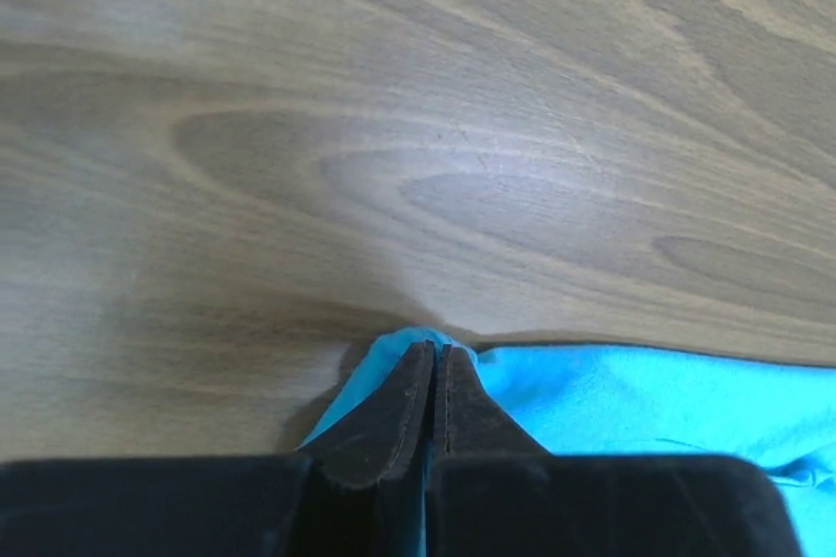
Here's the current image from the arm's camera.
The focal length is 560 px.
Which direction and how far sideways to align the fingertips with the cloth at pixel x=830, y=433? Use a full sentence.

Laterally, the cloth at pixel x=830, y=433 lies away from the gripper tips by 18.5 centimeters to the right.

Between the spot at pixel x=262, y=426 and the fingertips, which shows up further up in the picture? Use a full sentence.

In the picture, the fingertips appear further up.

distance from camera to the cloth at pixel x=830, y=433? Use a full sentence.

From the viewpoint of this photo, the cloth at pixel x=830, y=433 is 26.8 centimeters away.

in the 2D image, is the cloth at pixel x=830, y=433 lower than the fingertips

Yes.

